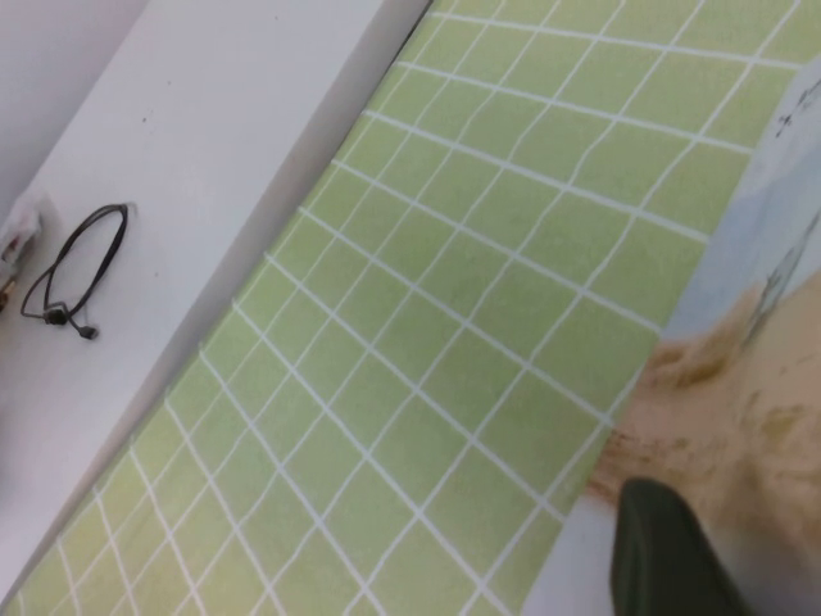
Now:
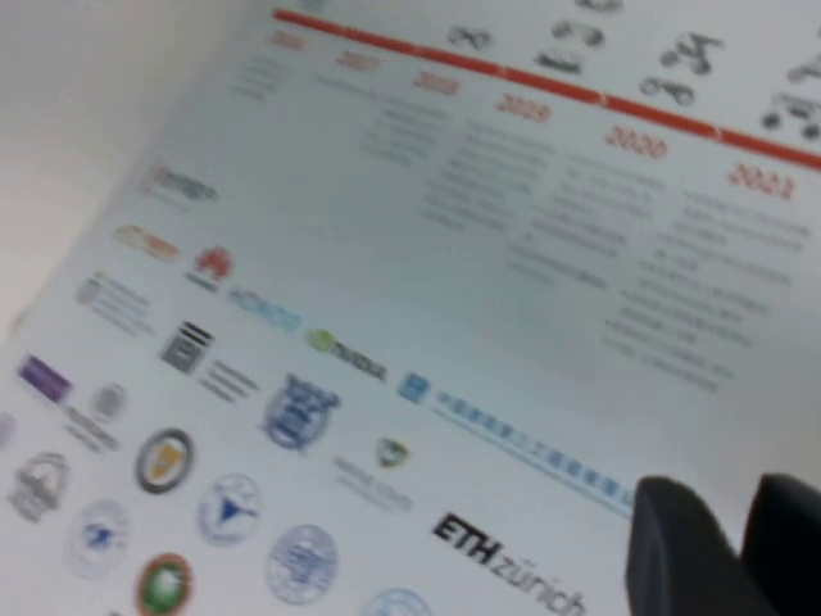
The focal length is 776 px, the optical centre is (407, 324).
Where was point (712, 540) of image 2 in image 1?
on the gripper
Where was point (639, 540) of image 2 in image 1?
on the gripper
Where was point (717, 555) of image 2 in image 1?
on the gripper
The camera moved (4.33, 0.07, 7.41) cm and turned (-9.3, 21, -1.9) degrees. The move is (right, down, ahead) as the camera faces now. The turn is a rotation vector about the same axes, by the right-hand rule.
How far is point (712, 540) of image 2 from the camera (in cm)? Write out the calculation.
In image 1: it moves with the camera, so can't triangulate
Depth ≈ 9.5 cm
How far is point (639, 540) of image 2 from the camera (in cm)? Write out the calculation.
In image 1: it moves with the camera, so can't triangulate
Depth ≈ 11.1 cm
